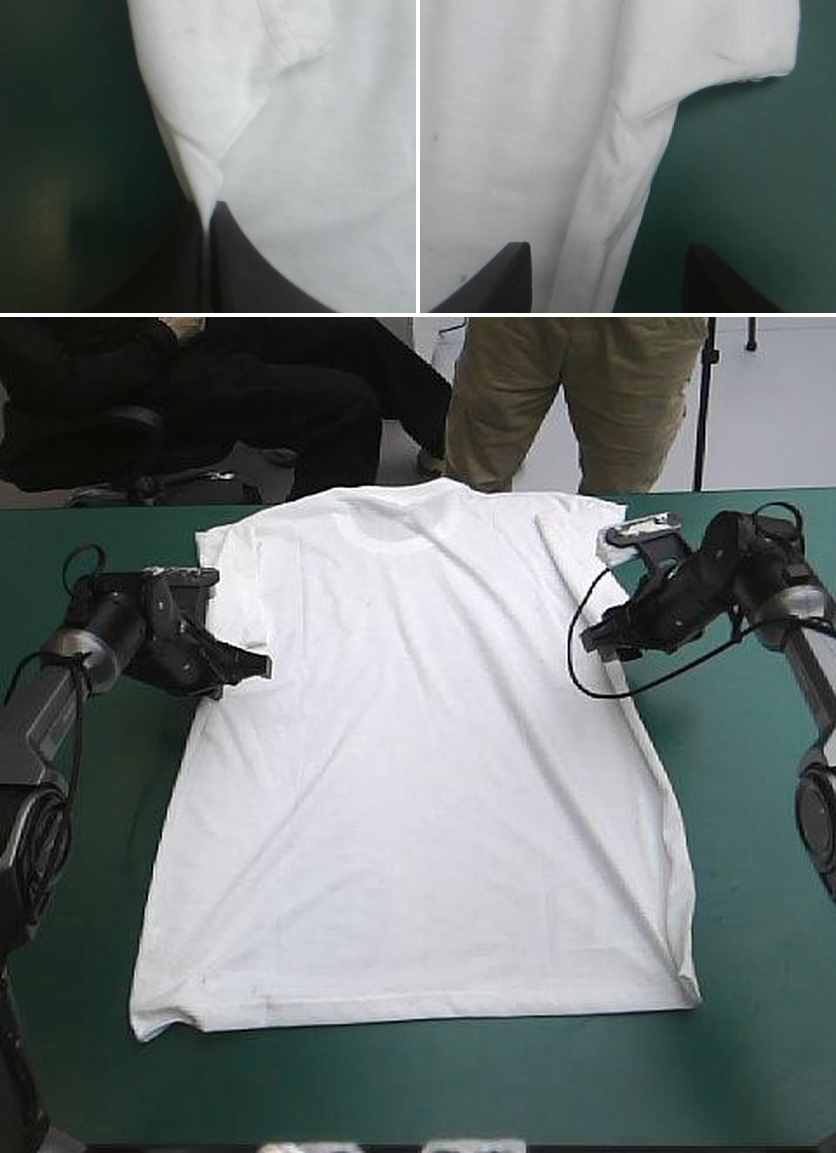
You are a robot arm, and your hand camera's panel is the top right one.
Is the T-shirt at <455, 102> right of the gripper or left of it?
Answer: left
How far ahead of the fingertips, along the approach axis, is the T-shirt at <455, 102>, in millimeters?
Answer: The T-shirt at <455, 102> is 76 mm ahead.
